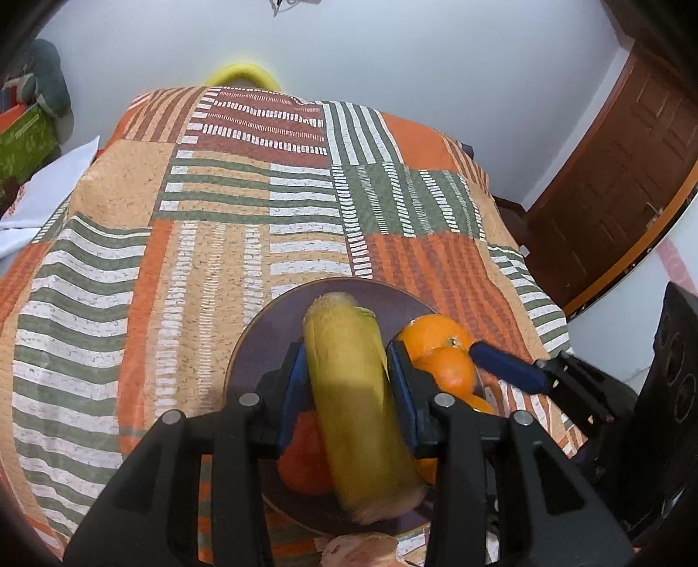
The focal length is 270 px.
1. Give me the direct distance from the spot at pixel column 179, row 401 to the spot at pixel column 509, row 319. Answer in centimetres.
32.1 cm
2. Give me the direct distance from the spot at pixel column 234, row 353 to the spot at pixel column 461, row 137. Answer in centimetres.
156.8 cm
3. Give me the direct distance from the spot at pixel column 205, row 468 to the spot at pixel column 439, row 175. Answer in centimetres.
42.5 cm
4. Check which of the spot at pixel column 205, row 468 and the spot at pixel column 509, row 319 is farther from the camera.
the spot at pixel column 509, row 319
5. Tell me if the spot at pixel column 461, row 137 is nearer to the camera than 63 cm. Reply YES or NO.
NO
